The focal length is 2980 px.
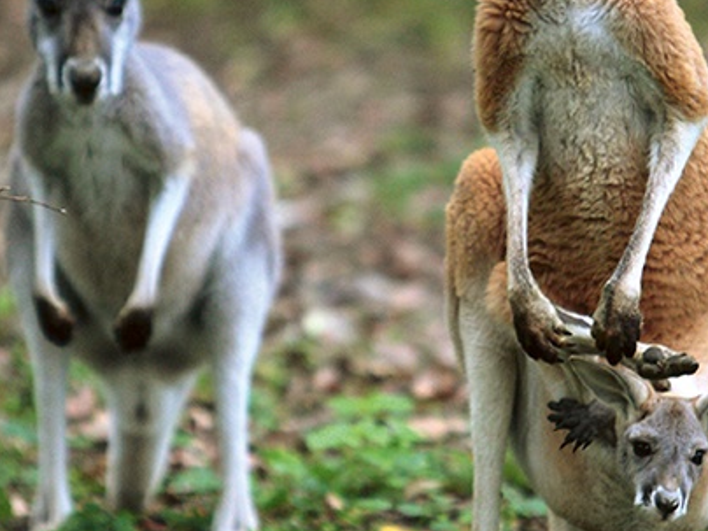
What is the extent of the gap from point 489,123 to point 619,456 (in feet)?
2.77

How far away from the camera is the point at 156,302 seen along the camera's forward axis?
966 centimetres

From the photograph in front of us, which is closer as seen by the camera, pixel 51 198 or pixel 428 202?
pixel 51 198

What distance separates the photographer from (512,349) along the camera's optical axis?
7204mm

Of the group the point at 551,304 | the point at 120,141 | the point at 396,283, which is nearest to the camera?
the point at 551,304

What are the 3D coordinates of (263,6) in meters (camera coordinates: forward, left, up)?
(21.82, 0.66, 1.90)

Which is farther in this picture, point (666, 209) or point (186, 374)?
point (186, 374)

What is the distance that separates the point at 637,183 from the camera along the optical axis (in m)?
6.76

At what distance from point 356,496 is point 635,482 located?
154 inches

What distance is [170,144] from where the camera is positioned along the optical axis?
948 centimetres

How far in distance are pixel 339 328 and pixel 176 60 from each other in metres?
3.66

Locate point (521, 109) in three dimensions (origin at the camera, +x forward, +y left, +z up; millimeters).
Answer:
(6743, -379, 353)

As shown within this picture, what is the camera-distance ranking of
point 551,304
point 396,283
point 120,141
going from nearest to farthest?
point 551,304 → point 120,141 → point 396,283

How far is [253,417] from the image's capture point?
1201 centimetres

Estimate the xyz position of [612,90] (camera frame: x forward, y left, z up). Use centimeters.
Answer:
(662, -57, 39)

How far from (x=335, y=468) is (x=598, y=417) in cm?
390

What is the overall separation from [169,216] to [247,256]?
2.44 ft

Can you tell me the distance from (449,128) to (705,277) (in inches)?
454

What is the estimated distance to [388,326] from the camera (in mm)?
13967

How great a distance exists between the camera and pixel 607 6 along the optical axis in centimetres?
645

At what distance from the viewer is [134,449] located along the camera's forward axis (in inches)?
384

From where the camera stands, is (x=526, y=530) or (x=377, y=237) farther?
(x=377, y=237)

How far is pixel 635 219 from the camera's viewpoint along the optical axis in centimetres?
678
